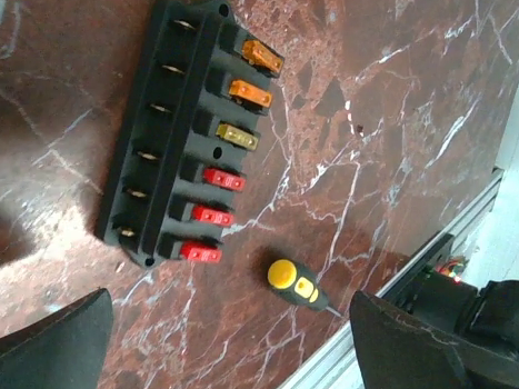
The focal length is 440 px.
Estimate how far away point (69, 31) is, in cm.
13.7
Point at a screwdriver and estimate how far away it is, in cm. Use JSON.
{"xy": [291, 279], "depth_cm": 25.4}
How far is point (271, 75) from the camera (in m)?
0.170
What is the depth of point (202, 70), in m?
0.151
